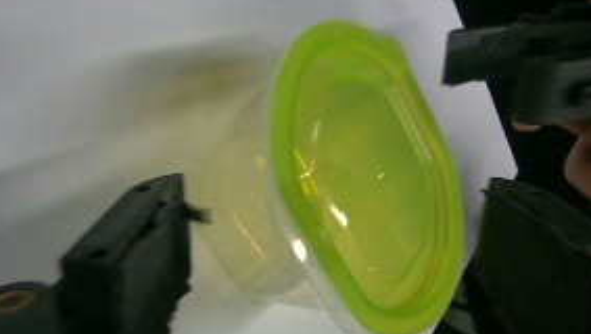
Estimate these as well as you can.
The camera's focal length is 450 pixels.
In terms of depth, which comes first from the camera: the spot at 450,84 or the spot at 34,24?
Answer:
spot at 34,24
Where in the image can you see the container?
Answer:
341,182
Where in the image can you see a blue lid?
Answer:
can't see any blue lid
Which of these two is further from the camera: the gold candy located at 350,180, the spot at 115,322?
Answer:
not found
